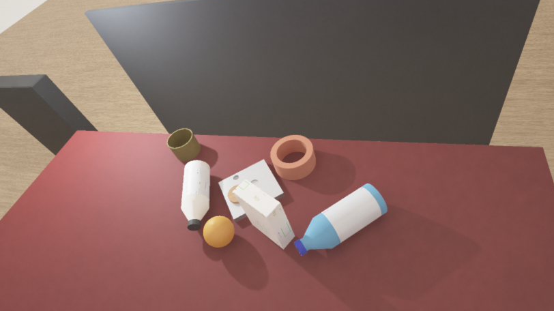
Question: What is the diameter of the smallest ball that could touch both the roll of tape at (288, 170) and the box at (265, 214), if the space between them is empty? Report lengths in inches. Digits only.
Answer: 4.1

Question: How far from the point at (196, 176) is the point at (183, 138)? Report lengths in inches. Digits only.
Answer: 8.3

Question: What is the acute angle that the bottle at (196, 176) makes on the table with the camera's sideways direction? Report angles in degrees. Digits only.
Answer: 83

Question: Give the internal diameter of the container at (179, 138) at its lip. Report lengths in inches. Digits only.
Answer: 2.8

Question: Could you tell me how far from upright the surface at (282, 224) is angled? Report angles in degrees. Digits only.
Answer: 0

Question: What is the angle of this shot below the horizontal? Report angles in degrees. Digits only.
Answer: 48

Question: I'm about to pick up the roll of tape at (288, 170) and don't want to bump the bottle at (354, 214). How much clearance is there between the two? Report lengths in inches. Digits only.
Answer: 5.2

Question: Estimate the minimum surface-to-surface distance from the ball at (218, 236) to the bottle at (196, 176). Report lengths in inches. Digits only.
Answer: 0.7

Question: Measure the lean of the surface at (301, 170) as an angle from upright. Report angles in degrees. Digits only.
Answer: 0

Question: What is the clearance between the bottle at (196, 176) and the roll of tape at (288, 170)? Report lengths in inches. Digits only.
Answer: 6.6

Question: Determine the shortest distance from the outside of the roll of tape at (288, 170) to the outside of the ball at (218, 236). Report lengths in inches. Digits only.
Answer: 6.5

